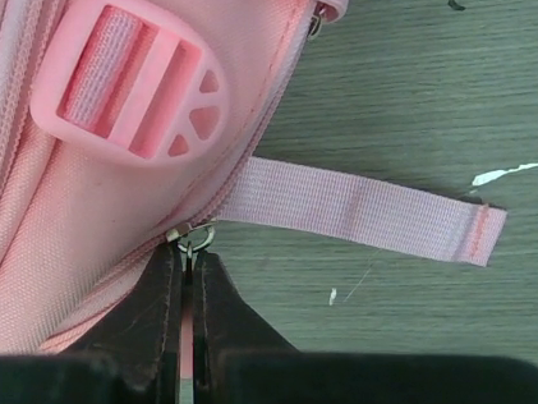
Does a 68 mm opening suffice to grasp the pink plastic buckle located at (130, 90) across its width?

yep

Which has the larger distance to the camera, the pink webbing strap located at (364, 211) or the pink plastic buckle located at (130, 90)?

the pink webbing strap

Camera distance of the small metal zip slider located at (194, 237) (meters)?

0.140 m

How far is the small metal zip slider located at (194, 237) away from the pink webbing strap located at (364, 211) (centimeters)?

12.2 cm

